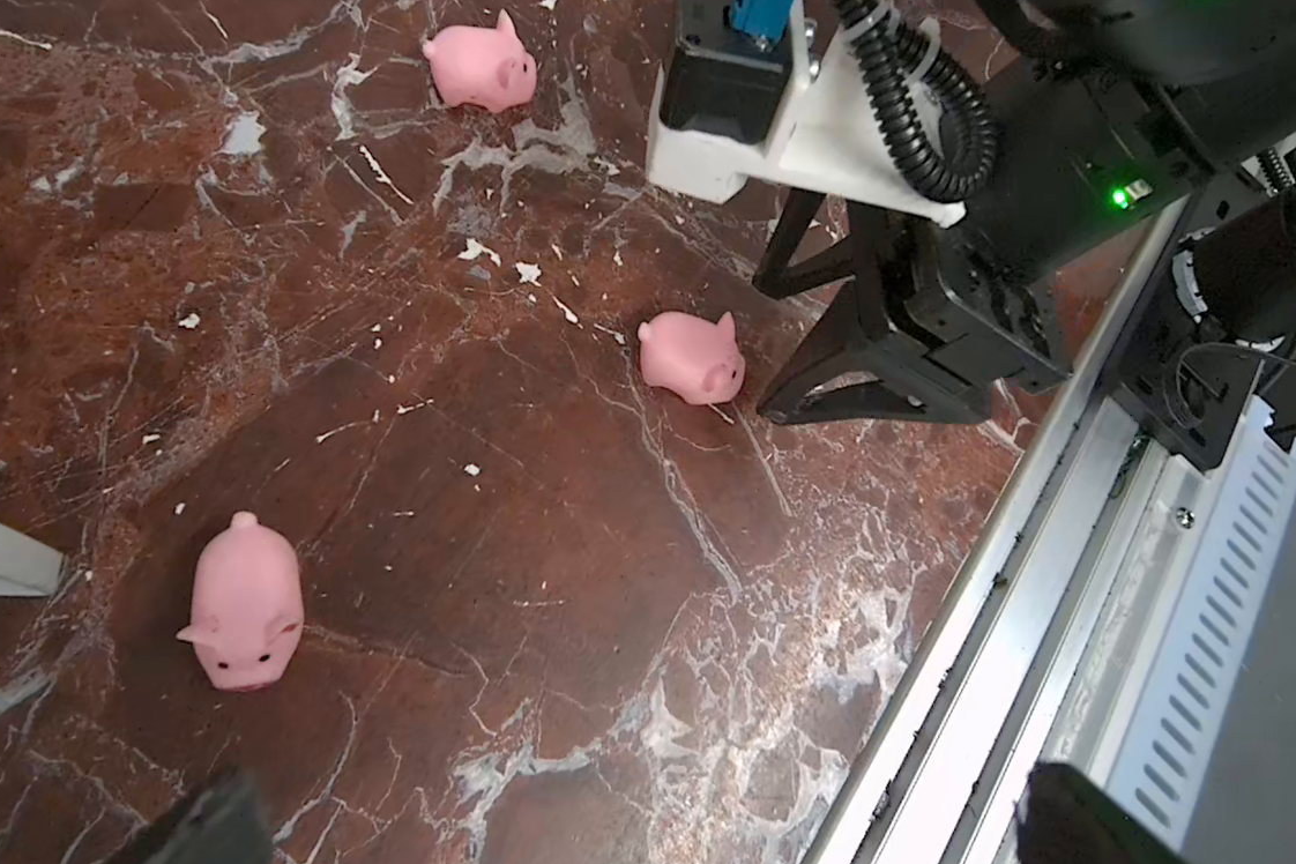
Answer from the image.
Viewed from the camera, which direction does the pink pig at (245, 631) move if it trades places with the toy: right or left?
right
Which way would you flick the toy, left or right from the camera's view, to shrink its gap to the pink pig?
left
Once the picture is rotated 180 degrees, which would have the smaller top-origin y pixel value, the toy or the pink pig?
the pink pig
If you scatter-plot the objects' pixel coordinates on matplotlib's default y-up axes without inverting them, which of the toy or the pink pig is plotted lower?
the toy
